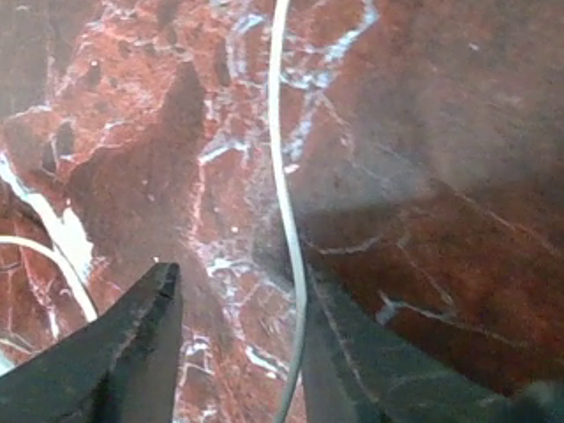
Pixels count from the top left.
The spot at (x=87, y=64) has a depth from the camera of 0.200 m.
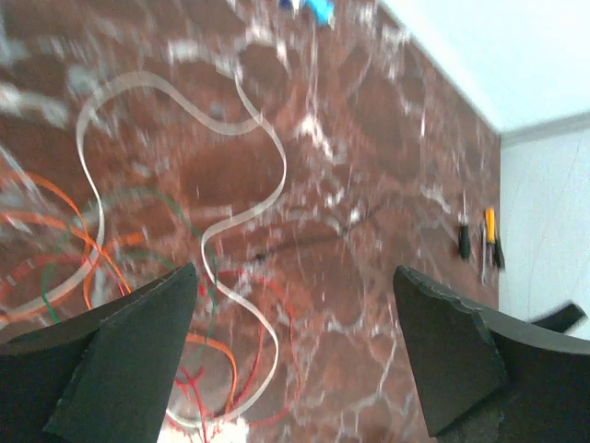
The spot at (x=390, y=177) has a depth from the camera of 0.560 m.
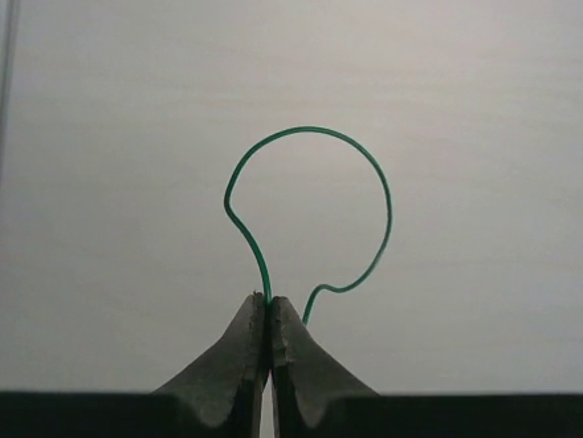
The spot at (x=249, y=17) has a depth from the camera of 0.528 m.
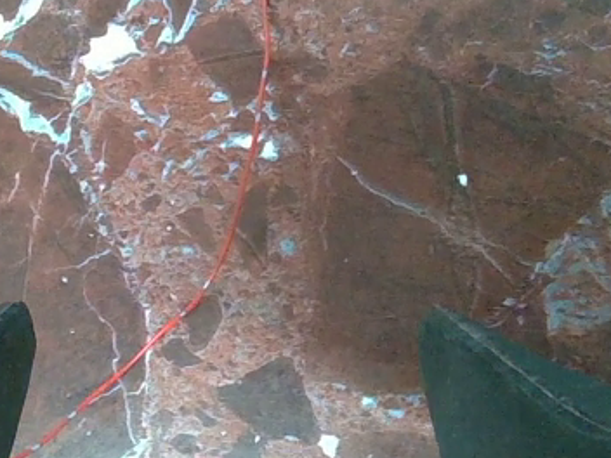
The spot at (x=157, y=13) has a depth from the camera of 0.225 m.
